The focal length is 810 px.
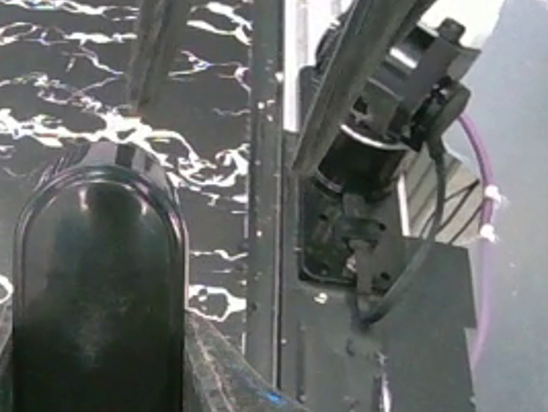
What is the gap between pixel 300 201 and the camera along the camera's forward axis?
56.7cm

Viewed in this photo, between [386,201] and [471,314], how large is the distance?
93 mm

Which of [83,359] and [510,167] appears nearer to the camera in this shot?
[83,359]

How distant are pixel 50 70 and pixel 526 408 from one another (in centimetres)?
39.6

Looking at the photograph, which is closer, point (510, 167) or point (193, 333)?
point (193, 333)

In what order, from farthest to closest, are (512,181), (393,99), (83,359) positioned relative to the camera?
(512,181), (393,99), (83,359)

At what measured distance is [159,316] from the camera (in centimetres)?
12.4

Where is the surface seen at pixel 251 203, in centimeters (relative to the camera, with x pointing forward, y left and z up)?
(56.1, 1.7, 0.1)

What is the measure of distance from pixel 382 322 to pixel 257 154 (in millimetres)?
149

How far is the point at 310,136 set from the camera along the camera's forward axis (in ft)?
0.57

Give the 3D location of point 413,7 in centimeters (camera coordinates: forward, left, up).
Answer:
(16.9, -2.7, 3.9)

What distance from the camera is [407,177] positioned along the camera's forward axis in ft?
1.95

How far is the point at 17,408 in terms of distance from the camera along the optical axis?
0.409 ft

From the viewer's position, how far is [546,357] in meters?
0.55

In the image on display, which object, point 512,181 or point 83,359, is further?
point 512,181

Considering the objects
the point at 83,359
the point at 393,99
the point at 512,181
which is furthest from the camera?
the point at 512,181

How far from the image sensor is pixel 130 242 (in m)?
0.12

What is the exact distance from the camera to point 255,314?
20.01 inches

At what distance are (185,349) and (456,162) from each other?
52.5 centimetres

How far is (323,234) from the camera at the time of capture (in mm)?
554

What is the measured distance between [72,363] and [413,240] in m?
0.46

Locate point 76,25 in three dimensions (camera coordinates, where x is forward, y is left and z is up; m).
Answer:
(0.630, 0.156, 0.145)

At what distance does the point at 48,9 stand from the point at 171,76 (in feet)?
0.39
